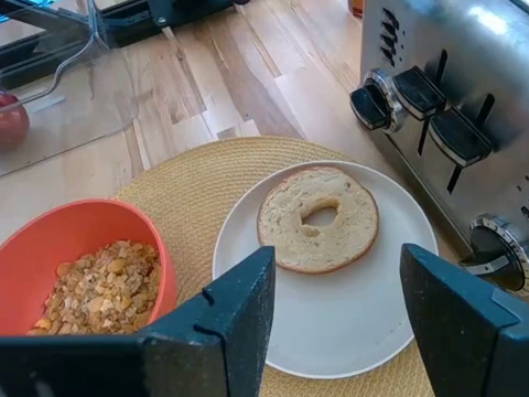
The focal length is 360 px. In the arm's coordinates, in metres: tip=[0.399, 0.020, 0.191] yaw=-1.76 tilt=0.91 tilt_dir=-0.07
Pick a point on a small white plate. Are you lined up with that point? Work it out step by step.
Small white plate: at (341, 329)
Spot straight below the gripper: (358, 352)
Error right in the picture ≈ -0.012 m
Error up in the picture ≈ 0.017 m
Picture right, in the arm's axes = (cos(yaw), sin(yaw)) = (cos(-1.76), sin(-1.76)) = (-0.188, -0.982)
Picture up, in the arm's axes = (-sin(yaw), cos(yaw)) = (0.982, -0.188)
Move = error right × picture right + error up × picture up = -0.012 × (-0.188, -0.982) + 0.017 × (0.982, -0.188) = (0.019, 0.009) m
Target = tip + move = (0.399, 0.020) + (0.019, 0.009) = (0.418, 0.029) m
Length of the move = √(0.019² + 0.009²) = 0.021 m
Lined up (within 0.02 m)? 0.021 ≥ 0.02, so no
